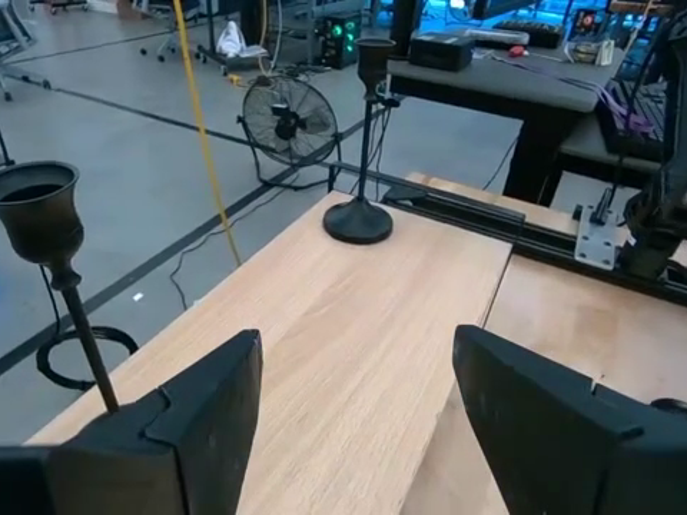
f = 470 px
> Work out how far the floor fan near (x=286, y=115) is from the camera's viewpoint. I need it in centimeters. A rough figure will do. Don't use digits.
two hundred forty-four centimetres
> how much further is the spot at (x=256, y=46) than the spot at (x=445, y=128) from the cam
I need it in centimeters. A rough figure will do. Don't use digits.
ninety-seven centimetres
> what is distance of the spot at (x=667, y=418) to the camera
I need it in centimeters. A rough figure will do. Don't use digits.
seven centimetres
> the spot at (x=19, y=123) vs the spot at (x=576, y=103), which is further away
the spot at (x=19, y=123)
